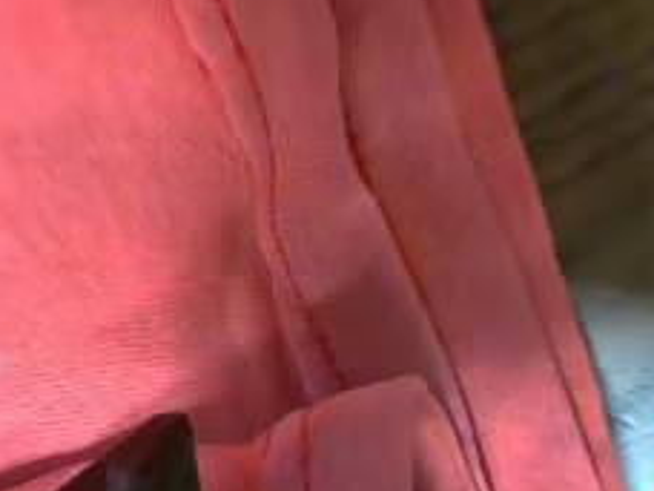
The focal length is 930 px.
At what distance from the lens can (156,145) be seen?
0.117 metres

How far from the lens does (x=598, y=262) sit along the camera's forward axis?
0.112 meters

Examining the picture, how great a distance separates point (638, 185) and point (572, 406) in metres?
0.029

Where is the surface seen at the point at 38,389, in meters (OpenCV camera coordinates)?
(-0.036, 0.018, 0.128)

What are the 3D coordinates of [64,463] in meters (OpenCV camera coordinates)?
(-0.033, 0.028, 0.130)

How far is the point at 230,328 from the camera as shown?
4.74 inches

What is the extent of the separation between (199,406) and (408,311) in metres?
0.030

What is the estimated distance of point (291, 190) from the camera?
0.114 meters

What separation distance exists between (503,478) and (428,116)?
4.6 centimetres

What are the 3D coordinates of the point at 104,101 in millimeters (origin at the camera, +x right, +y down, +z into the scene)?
(-26, -18, 117)

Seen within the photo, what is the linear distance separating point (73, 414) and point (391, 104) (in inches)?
2.27

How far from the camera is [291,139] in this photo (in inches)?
4.42

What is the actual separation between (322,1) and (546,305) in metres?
0.046

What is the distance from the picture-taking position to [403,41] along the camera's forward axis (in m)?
0.108

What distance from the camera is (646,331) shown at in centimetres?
11.3

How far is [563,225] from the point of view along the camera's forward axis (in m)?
0.111

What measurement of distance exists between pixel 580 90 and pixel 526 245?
2.0cm

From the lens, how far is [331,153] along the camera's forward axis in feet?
0.367
